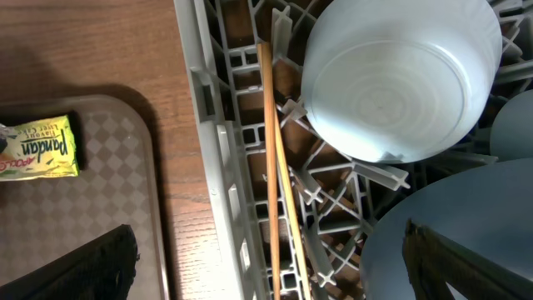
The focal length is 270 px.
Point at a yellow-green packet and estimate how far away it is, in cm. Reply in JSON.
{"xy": [37, 146], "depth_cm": 24.5}
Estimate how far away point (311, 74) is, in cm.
16.2
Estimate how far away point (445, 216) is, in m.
0.143
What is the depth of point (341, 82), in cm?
15.3
